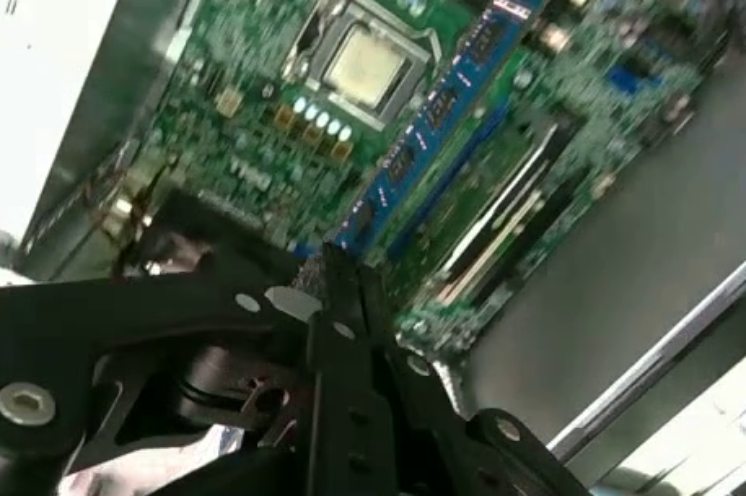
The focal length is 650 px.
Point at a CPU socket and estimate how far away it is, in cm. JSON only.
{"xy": [355, 52], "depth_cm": 33.6}
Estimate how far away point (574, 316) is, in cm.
34.8
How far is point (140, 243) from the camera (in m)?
0.316
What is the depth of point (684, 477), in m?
0.505
